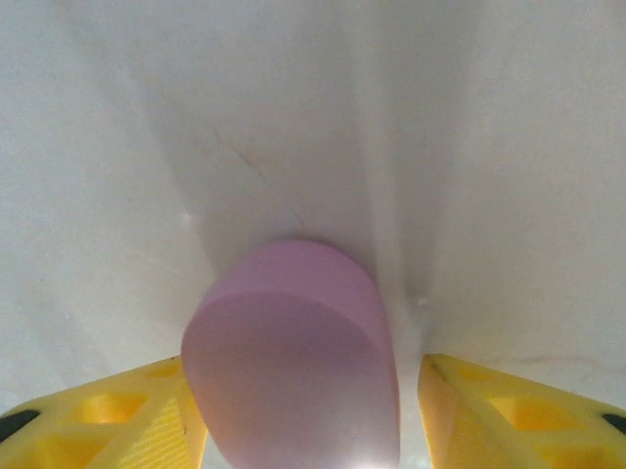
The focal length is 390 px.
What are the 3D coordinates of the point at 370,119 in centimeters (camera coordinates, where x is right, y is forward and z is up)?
(1.1, 7.1, 2.1)

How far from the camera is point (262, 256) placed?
7.7cm

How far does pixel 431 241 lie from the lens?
8.0 centimetres

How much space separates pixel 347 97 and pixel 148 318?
76 millimetres

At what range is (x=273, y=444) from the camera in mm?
81

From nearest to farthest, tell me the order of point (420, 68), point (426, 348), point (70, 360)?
point (420, 68), point (426, 348), point (70, 360)

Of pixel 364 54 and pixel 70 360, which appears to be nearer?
pixel 364 54

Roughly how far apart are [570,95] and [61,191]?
106mm

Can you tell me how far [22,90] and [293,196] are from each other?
0.199 feet

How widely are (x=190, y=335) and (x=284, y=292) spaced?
21mm

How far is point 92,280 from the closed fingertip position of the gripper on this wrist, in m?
0.063

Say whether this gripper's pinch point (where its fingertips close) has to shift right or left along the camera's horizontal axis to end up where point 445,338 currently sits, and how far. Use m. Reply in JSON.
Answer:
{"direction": "right", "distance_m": 0.030}

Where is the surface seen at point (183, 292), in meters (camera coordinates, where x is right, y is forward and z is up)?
(-0.032, 0.096, -0.015)

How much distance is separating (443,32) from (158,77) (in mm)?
52

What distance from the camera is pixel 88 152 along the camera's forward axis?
83 millimetres

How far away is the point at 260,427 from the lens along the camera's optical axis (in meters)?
0.079

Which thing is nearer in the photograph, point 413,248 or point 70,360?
point 413,248

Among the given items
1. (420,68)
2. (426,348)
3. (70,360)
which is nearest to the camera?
(420,68)

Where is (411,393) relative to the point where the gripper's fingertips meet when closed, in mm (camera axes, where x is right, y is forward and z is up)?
(25, 5, -8)

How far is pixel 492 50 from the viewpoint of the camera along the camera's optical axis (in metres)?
0.063

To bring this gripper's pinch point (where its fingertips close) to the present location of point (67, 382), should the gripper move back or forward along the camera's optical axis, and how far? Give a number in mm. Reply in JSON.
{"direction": "forward", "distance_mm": 27}

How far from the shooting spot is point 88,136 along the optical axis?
81mm

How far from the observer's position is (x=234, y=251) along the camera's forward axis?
0.290 feet

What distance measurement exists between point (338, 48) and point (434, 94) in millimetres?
19

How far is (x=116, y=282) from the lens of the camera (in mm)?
99

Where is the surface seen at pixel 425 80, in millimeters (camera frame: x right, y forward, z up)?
(20, 66, 27)
